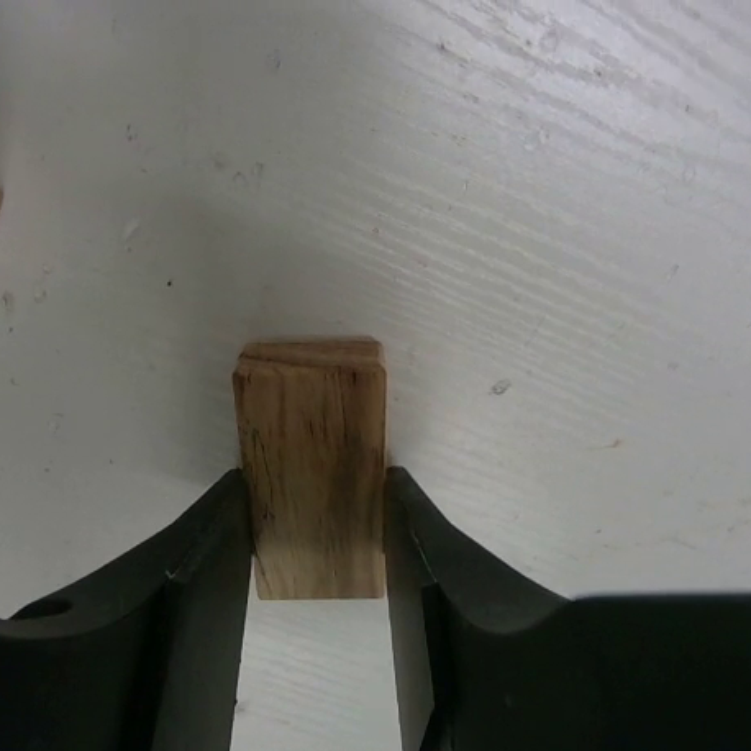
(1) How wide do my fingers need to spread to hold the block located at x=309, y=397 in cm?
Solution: 2.9 centimetres
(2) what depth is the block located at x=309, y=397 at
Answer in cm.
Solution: 12.6 centimetres
